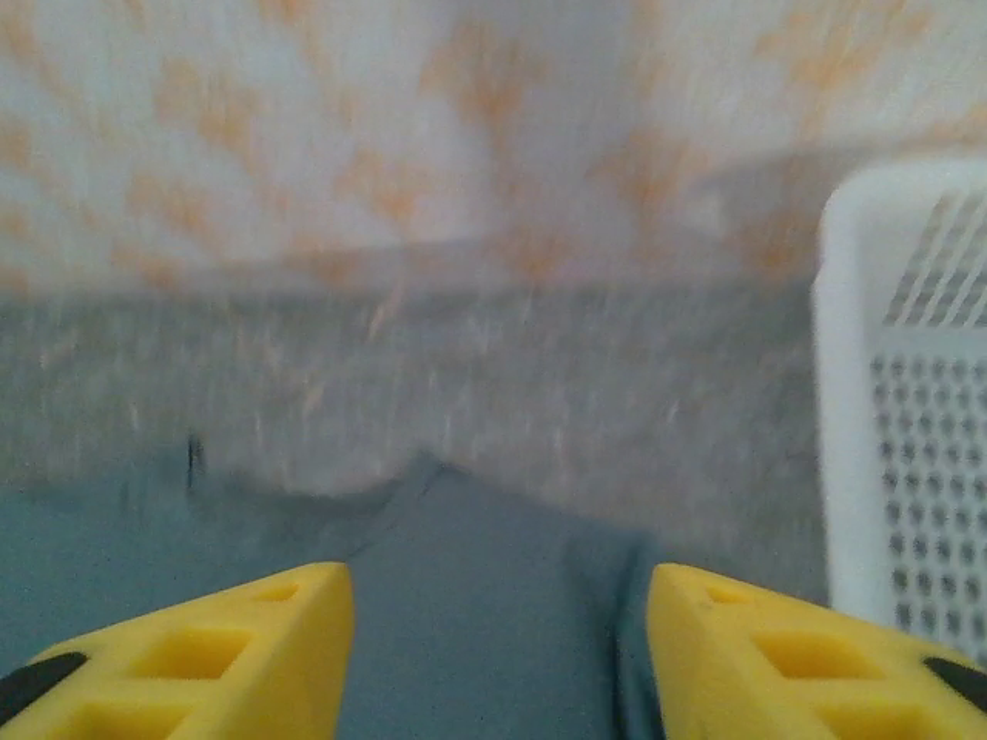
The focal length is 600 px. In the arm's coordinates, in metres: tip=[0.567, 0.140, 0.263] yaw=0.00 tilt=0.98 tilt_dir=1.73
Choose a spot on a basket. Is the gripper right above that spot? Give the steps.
Basket: pixel (899, 293)
Where the gripper would land: (610, 664)
Gap right in the image ≈ 0.167 m
Gap up in the image ≈ 0.169 m
Image right, in the arm's axes = (cos(yaw), sin(yaw)) = (cos(0.00), sin(0.00)) = (1.000, 0.000)
Image up, in the arm's axes = (-sin(yaw), cos(yaw)) = (0.000, 1.000)
Move = gap right × image right + gap up × image up = 0.167 × (1.000, 0.000) + 0.169 × (0.000, 1.000) = (0.167, 0.169) m
Goal = tip + move = (0.567, 0.140) + (0.167, 0.169) = (0.734, 0.309) m
Length of the move = √(0.167² + 0.169²) = 0.238 m
Lined up (within 0.02 m)? 0.238 ≥ 0.02, so no
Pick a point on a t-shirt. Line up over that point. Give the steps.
T-shirt: pixel (501, 602)
Where the gripper would land: (610, 664)
Gap right in the image ≈ -0.054 m
Gap up in the image ≈ 0.031 m
Image right, in the arm's axes = (cos(yaw), sin(yaw)) = (cos(0.00), sin(0.00)) = (1.000, 0.000)
Image up, in the arm's axes = (-sin(yaw), cos(yaw)) = (0.000, 1.000)
Move = gap right × image right + gap up × image up = -0.054 × (1.000, 0.000) + 0.031 × (0.000, 1.000) = (-0.054, 0.031) m
Goal = tip + move = (0.567, 0.140) + (-0.054, 0.031) = (0.513, 0.171) m
Length of the move = √((-0.054)² + 0.031²) = 0.062 m
Already lined up (within 0.02 m)? 0.062 ≥ 0.02, so no
